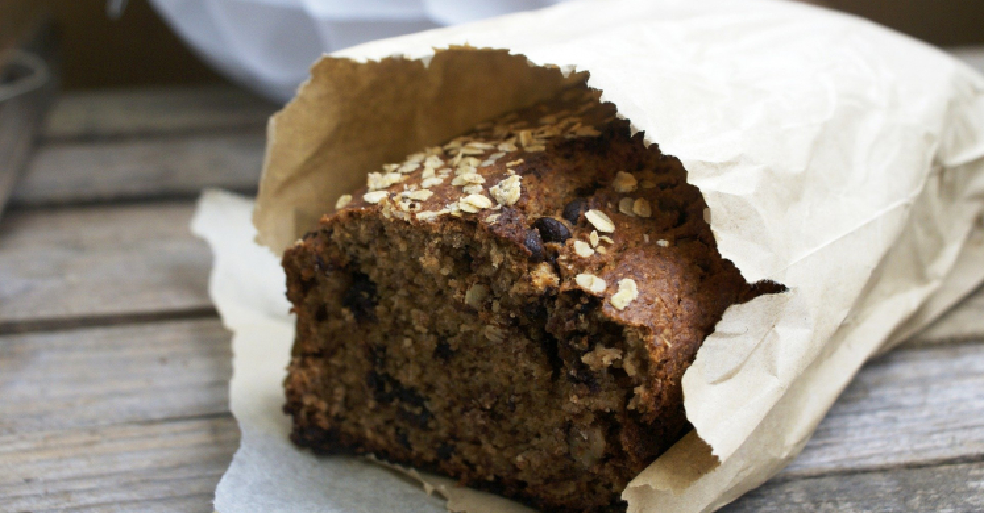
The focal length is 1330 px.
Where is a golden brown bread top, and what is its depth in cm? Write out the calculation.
Position in the image: (572, 209)
Opposite edges: (386, 166), (746, 284)
Size in pixels = sqrt((746 - 386)^2 + (284 - 166)^2) = 379 px
True size ≈ 10.0 cm
Depth = focal length * true size / size in pixels = 1330 * 10.0 / 379 = 35.1 cm
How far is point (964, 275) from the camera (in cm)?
43.5
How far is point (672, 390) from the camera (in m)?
0.329
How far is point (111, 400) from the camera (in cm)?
39.9
